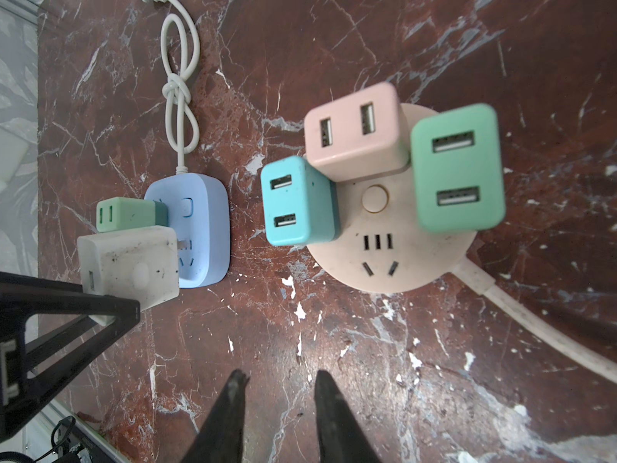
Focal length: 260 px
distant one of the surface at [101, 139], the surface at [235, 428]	The surface at [101, 139].
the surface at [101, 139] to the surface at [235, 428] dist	43.4 cm.
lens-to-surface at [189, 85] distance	26.5 cm.
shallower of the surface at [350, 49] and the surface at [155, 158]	The surface at [350, 49].
